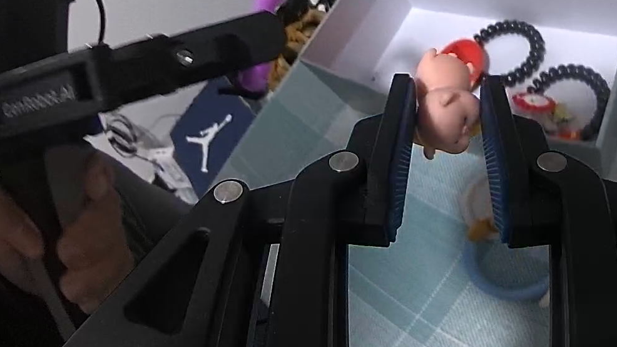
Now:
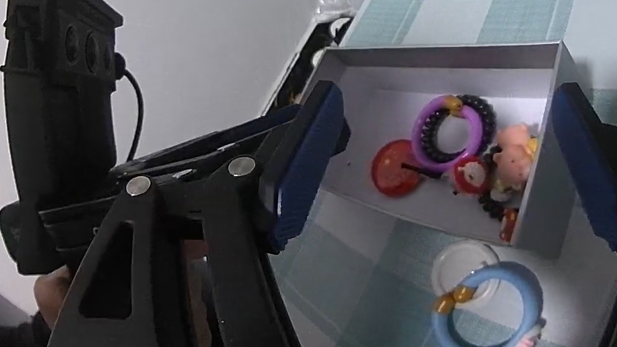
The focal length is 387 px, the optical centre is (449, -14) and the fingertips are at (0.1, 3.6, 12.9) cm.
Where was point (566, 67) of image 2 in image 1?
out of view
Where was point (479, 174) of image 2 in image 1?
[535, 97]
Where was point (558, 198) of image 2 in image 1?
out of view
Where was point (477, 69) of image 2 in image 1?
out of view
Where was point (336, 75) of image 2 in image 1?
out of view
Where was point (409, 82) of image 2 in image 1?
[455, 1]
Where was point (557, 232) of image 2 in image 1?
[612, 150]
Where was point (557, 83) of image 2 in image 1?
out of view
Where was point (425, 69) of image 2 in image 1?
out of view
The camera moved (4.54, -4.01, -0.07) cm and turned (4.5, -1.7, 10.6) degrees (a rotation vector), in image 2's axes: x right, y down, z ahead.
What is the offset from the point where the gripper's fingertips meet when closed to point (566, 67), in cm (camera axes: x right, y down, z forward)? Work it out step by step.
Same point in image 1: out of view, so can't triangulate
Depth by eye ≈ 17.4 cm
Right of the camera ≈ 5.5 cm
Down from the camera ≈ 3.8 cm
Offset = (right, down, depth) - fingertips = (5.5, 3.8, 17.4) - (0.1, 3.6, 12.9) = (5.4, 0.2, 4.5) cm
If I closed now, would that point be between the fingertips? no
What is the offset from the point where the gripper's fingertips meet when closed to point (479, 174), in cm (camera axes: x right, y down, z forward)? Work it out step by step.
Same point in image 1: (535, 97)
Lens distortion: large, but it mostly cancels out here
Corrected for the turn = (535, 97) rotated by (-4.5, 1.7, -10.6) degrees = (572, 112)
Parallax in x = 572 - 479 = 93 px
Pixels from centre = 572 - 449 = 123 px
Depth = (focal length · move right - pixels from centre · move ahead) / parallax = (387 · 4.54 - 123 · (-0.07)) / 93 = (1756.98 - (-8.61)) / 93 = 1765.59 / 93 = 19.0 cm
Right of the camera ≈ 1.6 cm
Down from the camera ≈ 10.1 cm
Offset = (right, down, depth) - fingertips = (1.6, 10.1, 19.0) - (0.1, 3.6, 12.9) = (1.5, 6.5, 6.1) cm
If I closed now, would that point be between the fingertips? no
